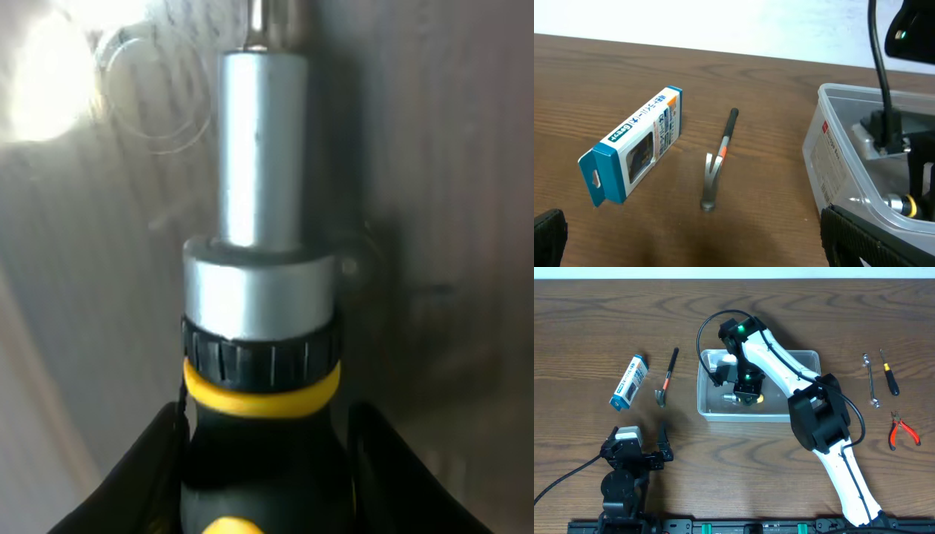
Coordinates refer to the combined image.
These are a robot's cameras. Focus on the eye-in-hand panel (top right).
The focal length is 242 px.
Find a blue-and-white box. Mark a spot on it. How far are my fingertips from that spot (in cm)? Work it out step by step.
Where the fingertips would meet: pixel (699, 219), depth ≈ 9.5 cm
Blue-and-white box: pixel (633, 145), depth ≈ 23.8 cm
Ahead = object depth - fingertip depth = 23.8 - 9.5 = 14.3 cm
Right of the fingertips ≈ -6.6 cm
Down from the fingertips ≈ -2.3 cm
Distance = √(ahead² + right² + down²) = √(14.3² + (-6.6)² + (-2.3)²) = 15.9 cm
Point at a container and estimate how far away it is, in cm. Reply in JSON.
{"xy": [844, 160], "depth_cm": 20.7}
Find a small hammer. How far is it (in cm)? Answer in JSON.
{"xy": [715, 167], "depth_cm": 23.7}
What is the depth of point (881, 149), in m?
0.23
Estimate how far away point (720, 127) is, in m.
0.38
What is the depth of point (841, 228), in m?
0.08
